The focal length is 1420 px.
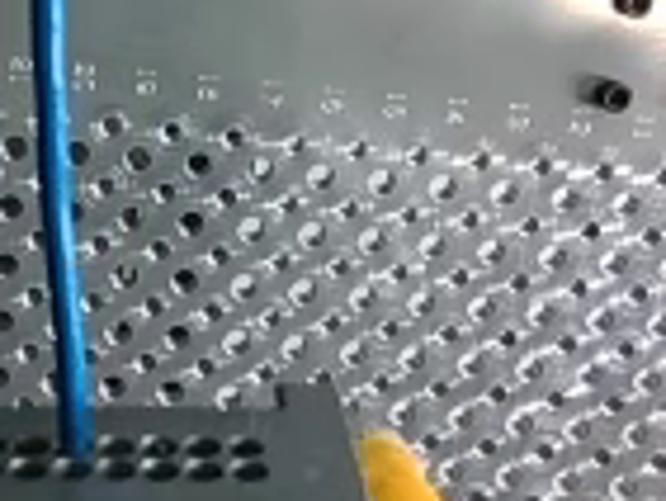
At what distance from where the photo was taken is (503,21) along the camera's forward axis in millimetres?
460

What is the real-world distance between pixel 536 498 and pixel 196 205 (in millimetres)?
161

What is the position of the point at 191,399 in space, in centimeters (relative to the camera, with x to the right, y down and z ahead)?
(-4.8, 5.1, 48.2)

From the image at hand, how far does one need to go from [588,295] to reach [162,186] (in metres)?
0.146

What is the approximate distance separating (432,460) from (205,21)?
172 mm

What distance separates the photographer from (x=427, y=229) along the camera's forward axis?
47.7 centimetres

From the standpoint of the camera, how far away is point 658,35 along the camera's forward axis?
470 millimetres

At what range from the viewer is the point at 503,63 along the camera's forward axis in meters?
0.464

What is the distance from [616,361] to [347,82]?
0.135 metres

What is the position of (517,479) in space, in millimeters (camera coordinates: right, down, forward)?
(63, 80, 511)

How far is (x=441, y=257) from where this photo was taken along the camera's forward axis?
0.480 m

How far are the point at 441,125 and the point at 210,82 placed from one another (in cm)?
7.6

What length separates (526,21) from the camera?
461mm

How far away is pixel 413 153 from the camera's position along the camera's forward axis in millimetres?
471

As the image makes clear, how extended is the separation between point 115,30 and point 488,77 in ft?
0.391

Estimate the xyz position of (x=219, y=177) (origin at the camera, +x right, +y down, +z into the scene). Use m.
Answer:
(-0.036, -0.024, 0.460)

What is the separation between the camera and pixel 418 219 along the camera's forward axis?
18.71 inches

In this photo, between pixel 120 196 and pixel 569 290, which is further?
pixel 569 290

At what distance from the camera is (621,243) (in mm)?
489
